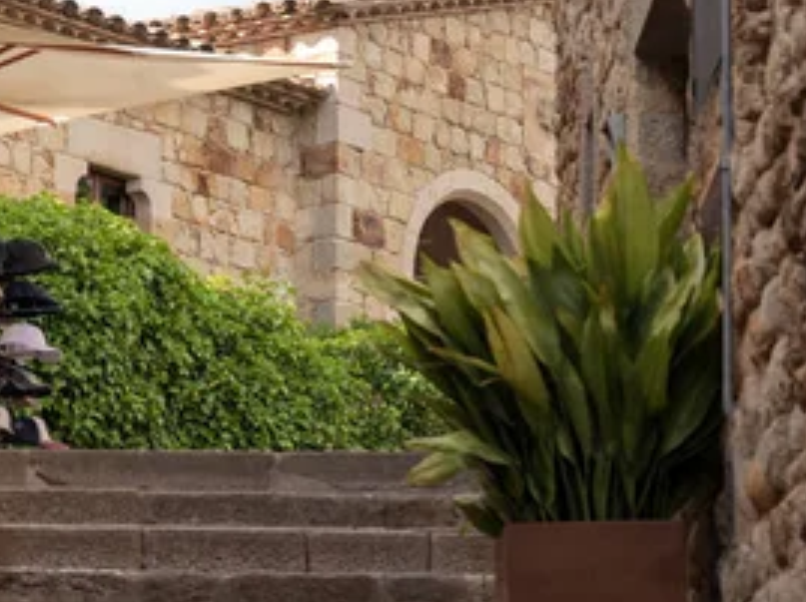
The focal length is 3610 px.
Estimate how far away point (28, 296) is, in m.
15.00
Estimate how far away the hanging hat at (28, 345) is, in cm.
1473.4
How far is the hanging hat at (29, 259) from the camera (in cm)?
1492.2
